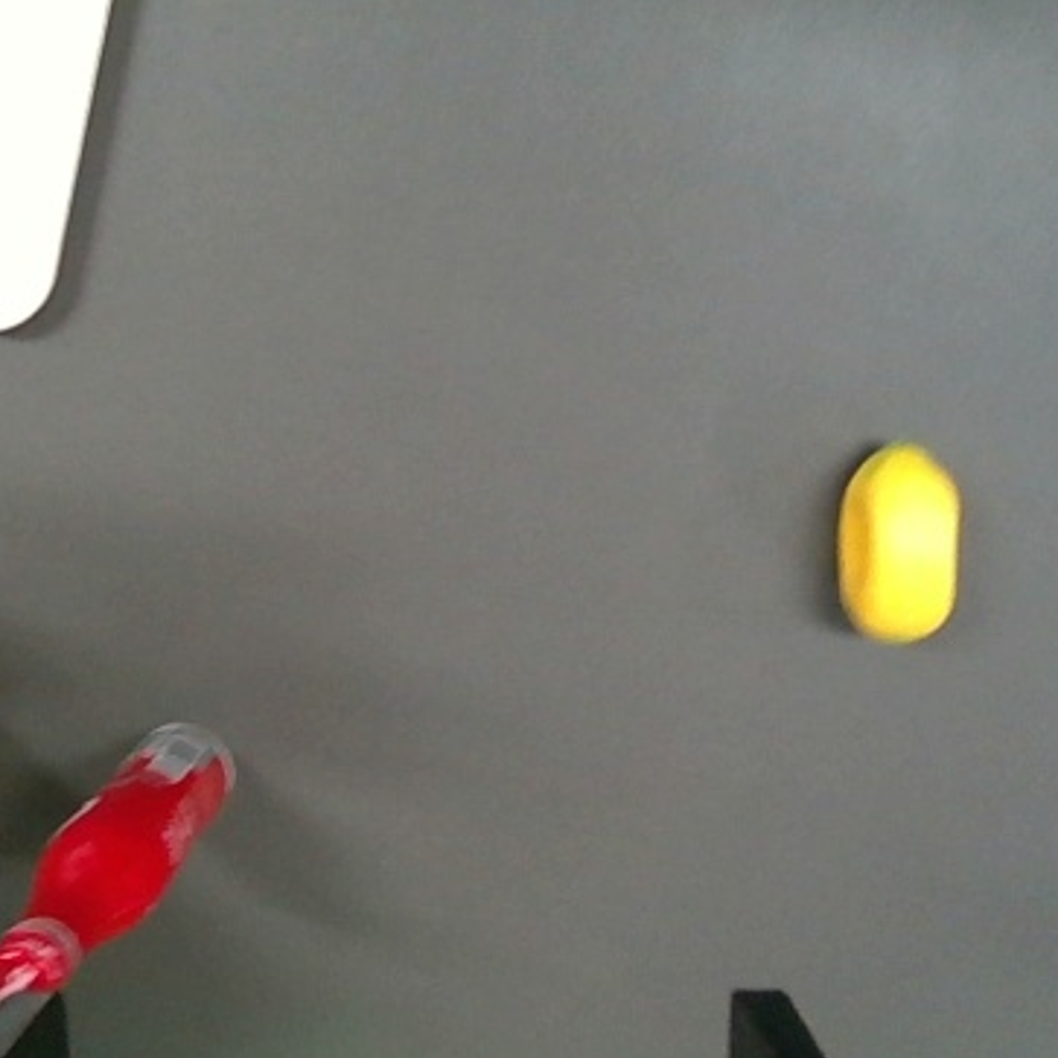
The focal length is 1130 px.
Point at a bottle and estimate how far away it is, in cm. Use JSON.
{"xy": [109, 861], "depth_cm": 45.8}
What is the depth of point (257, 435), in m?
0.521
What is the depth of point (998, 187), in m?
0.463
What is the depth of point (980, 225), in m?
0.468
